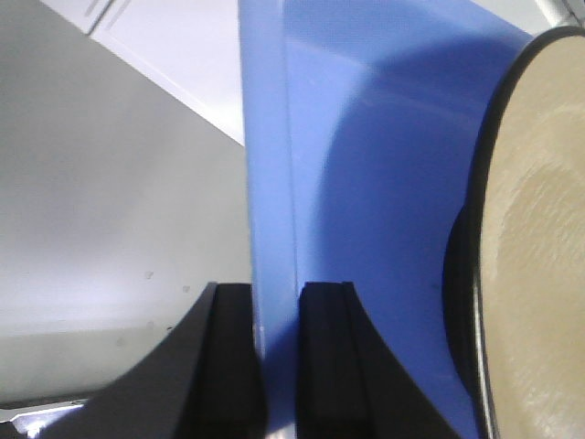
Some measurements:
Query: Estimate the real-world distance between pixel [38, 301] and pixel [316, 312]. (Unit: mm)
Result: About 1123 mm apart.
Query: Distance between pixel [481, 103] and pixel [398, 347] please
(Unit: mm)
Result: Roughly 128 mm in a straight line.
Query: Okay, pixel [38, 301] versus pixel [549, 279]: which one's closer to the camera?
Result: Pixel [549, 279], I think.
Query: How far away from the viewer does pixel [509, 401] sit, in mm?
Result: That's 157 mm.
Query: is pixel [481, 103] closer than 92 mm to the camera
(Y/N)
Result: N
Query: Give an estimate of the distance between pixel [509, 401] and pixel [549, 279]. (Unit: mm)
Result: Approximately 58 mm.
